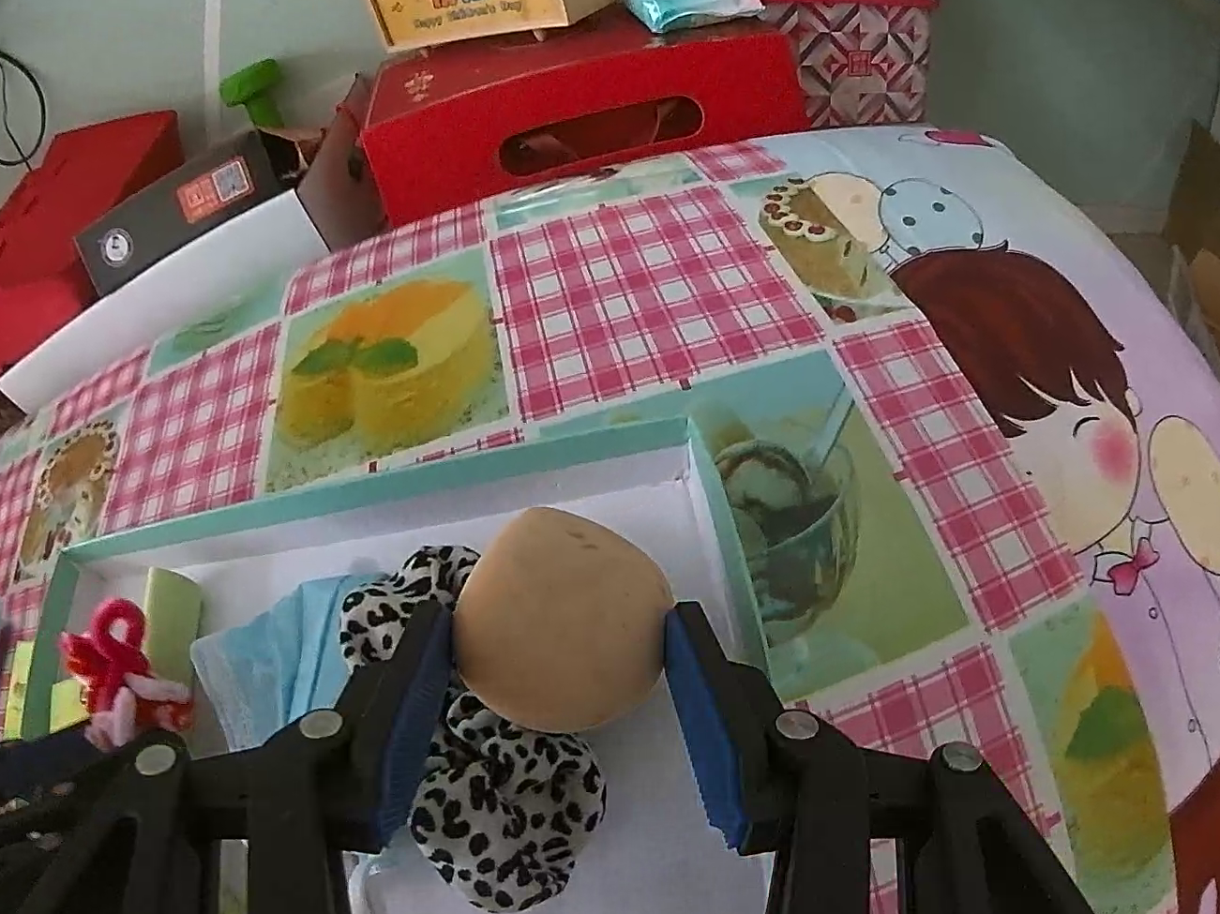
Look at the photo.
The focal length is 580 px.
Operator: the tan bun-shaped soft ball how wide
A: 4.5 cm
B: 2.3 cm
Robot: A: 4.5 cm
Operator: Compare the depth of the blue face mask at (278, 667) and the tan bun-shaped soft ball; which is closer to the camera?
A: the tan bun-shaped soft ball
B: the blue face mask
Robot: A: the tan bun-shaped soft ball
